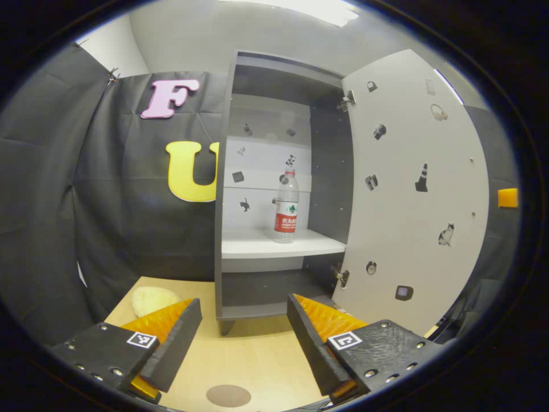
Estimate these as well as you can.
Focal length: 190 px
**Question:** Check whether the distance from the camera to the bottle located at (286, 206) exceeds 80 cm. True or false?
**Answer:** False.

**Question:** The spot at pixel (329, 203) is less than 30 cm from camera, true? True or false?
**Answer:** False.

**Question:** What's the camera's distance to the spot at pixel (189, 304) (centimetres)? A rough figure will do. Tell me briefly.
**Answer:** About 12 cm.

**Question:** How distant is the bottle located at (286, 206) from the spot at pixel (189, 304) (centimetres)? A rough figure will do. Tell me briefly.
**Answer:** About 42 cm.

**Question:** What depth would a depth sensor at the camera report for the spot at pixel (191, 256) (centimetres)? A rough figure will do. Tell me briefly.
**Answer:** That's 75 cm.

**Question:** how far away is the spot at pixel (226, 226) from the camera in this shot
In centimetres, please. A rough figure will do. Tell me briefly.
**Answer:** It's roughly 67 cm from the lens.

**Question:** Judging from the image, how far is the spot at pixel (226, 226) from the spot at pixel (241, 181) (centimetres)? A rough figure will do. Tell me briefly.
**Answer:** Roughly 20 cm in a straight line.

